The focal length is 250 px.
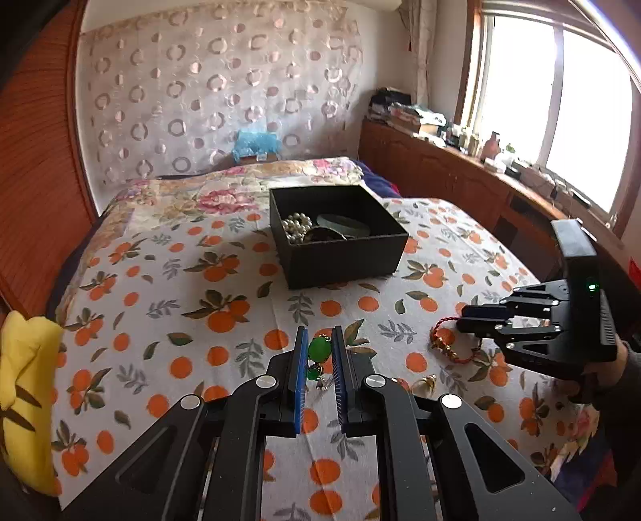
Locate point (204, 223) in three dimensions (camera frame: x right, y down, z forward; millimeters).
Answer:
(-168, -72, 326)

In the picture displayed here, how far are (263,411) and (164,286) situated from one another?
0.227 m

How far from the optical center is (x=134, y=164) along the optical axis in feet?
4.614

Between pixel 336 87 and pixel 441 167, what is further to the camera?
pixel 336 87

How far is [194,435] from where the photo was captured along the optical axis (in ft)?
0.171

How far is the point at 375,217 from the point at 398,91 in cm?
211.8

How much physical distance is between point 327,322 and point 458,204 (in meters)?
1.482

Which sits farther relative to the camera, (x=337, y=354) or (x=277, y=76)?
(x=277, y=76)

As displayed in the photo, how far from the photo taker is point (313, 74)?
1.511 m

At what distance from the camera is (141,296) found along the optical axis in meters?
0.218

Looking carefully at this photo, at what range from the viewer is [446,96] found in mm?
1442

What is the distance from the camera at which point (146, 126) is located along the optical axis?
4.180 feet

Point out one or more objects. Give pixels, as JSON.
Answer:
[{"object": "light green-stone pendant necklace", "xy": [319, 348]}]

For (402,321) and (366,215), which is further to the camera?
(366,215)

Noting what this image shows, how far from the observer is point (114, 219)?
758 mm

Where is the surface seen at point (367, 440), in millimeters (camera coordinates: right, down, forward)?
(34, 120, 145)

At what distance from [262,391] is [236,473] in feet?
0.110

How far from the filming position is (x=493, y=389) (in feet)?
0.567
